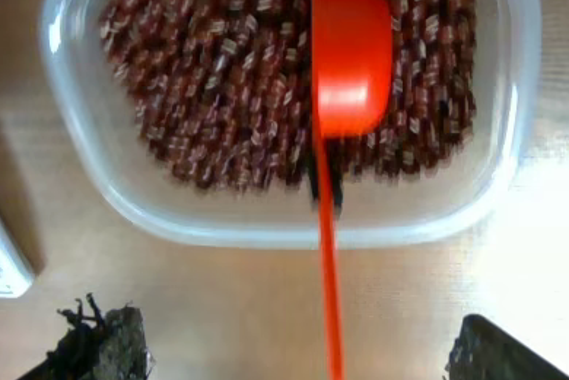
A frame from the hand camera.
Which way to the scoop near (353, 51) from the tool tip, left or right? -> right
How far above or below the gripper's pointing line is the scoop near (353, 51) in the wrist camera image? -> up: 1.5 in
If the hand keeps moving straight where it points, how far until the fingertips are level with the scoop near (353, 51)? -> 3.4 in
